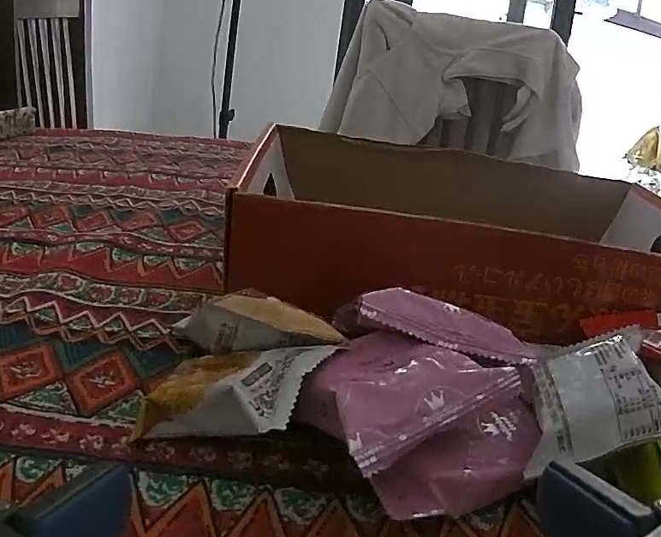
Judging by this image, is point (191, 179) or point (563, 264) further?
point (191, 179)

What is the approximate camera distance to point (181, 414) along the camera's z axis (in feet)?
0.76

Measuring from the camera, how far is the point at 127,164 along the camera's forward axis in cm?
63.2

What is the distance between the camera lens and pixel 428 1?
2.09 meters

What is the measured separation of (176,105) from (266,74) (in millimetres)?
304

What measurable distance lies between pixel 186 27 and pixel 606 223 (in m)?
1.69

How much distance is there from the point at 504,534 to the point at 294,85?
1.93 meters

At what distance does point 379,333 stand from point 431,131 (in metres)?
1.14

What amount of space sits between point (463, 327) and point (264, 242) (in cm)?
11.4

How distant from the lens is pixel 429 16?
128.4cm

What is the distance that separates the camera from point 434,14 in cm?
128.7

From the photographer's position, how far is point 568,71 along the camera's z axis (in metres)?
1.26

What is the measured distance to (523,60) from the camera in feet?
4.18

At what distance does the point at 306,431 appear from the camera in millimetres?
256

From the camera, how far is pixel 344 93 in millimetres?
1354

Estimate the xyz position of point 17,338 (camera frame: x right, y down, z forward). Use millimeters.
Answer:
(-154, 33, 288)

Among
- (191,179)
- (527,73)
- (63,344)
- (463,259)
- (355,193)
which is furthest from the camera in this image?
(527,73)

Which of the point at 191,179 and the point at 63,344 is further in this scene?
the point at 191,179

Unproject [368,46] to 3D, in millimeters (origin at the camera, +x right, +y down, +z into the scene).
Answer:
(79, -468, 1296)

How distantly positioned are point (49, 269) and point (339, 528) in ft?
0.83

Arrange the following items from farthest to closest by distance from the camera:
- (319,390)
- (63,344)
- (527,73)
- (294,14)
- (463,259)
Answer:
1. (294,14)
2. (527,73)
3. (463,259)
4. (63,344)
5. (319,390)

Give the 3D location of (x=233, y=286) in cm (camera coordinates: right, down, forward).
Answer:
(-5.1, 0.9, 33.3)

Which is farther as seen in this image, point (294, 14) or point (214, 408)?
point (294, 14)
